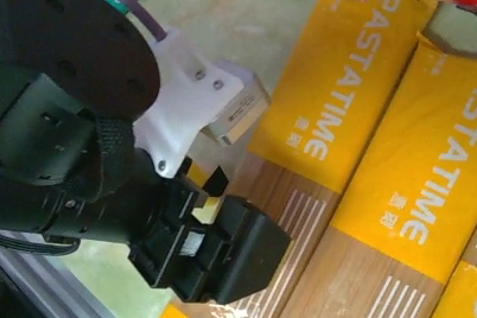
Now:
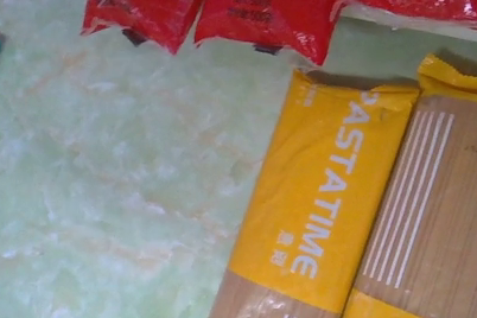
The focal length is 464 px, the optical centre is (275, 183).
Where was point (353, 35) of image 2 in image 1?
out of view
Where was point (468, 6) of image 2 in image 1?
out of view
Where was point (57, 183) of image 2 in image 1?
hidden
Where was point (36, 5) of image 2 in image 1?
out of view
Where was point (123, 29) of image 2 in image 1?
out of view
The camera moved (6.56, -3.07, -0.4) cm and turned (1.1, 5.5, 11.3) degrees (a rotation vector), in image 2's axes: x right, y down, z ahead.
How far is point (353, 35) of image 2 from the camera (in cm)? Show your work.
In image 1: out of view, so can't triangulate
Depth ≈ 33.1 cm
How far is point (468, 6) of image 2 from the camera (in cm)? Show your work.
In image 1: out of view, so can't triangulate
Depth ≈ 21.5 cm
